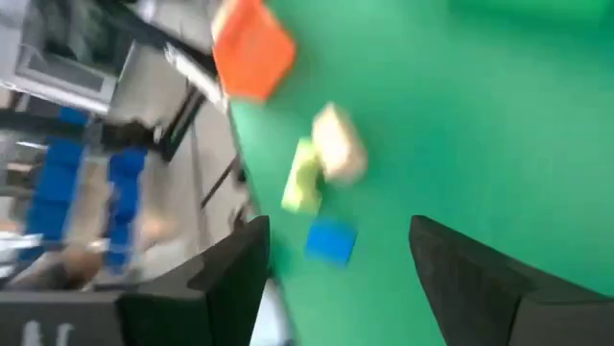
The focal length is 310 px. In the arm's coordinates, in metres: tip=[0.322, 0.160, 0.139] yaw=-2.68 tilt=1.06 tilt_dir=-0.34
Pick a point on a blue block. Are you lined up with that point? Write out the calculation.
Blue block: at (331, 238)
Where the gripper would land if lowered vertically: (497, 248)
Offset right in the picture ≈ -0.126 m
Offset up in the picture ≈ 0.016 m
Picture right, in the arm's axes = (cos(yaw), sin(yaw)) = (cos(-2.68), sin(-2.68)) = (-0.895, -0.445)
Picture up, in the arm's axes = (-sin(yaw), cos(yaw)) = (0.445, -0.895)
Move = offset right * picture right + offset up * picture up = -0.126 * (-0.895, -0.445) + 0.016 * (0.445, -0.895) = (0.120, 0.042) m
New position = tip + move = (0.322, 0.160) + (0.120, 0.042) = (0.442, 0.202) m
Distance to move = sqrt(0.120^2 + 0.042^2) = 0.127 m
Lined up (within 0.02 m)? 0.127 >= 0.02, so no
